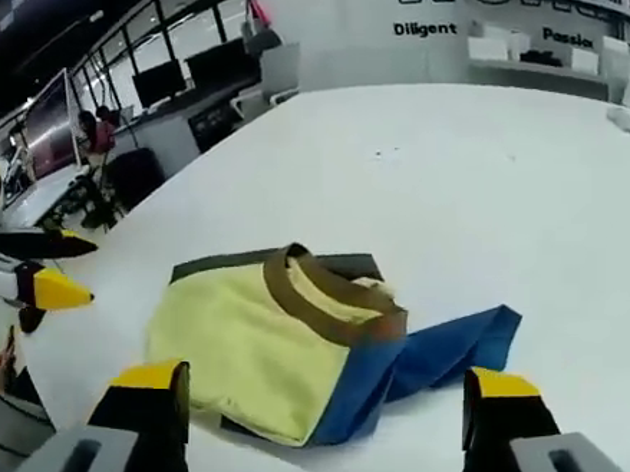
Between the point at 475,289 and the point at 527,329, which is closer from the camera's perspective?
the point at 527,329

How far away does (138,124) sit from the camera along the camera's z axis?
213.2 centimetres

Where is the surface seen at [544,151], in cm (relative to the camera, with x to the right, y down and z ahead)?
(39.9, -14.6, 40.1)

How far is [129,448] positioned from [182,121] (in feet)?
7.36

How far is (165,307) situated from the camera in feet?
0.83

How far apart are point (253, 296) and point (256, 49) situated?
2.59 metres

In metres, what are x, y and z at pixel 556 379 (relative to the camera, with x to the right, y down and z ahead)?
(0.179, 0.109, 0.153)

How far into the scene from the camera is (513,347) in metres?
0.19

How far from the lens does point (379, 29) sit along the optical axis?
2.10 m

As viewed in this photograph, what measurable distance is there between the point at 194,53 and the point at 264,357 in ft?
14.05

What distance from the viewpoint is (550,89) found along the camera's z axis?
1.66m

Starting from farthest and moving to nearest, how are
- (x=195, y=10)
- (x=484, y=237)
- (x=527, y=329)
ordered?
(x=195, y=10) > (x=484, y=237) > (x=527, y=329)

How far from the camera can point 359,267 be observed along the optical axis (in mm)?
271

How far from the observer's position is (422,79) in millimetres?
994

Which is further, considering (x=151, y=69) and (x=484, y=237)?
(x=151, y=69)

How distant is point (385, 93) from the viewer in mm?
855

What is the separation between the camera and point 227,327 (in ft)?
0.71

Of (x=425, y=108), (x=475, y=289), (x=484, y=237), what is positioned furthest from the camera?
(x=425, y=108)

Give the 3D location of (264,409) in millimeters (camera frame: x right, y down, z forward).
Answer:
(-32, 110, 167)

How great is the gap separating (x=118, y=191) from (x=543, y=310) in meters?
2.98

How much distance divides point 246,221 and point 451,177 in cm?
29.9

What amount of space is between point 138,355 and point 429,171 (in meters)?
0.45

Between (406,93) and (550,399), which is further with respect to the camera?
(406,93)
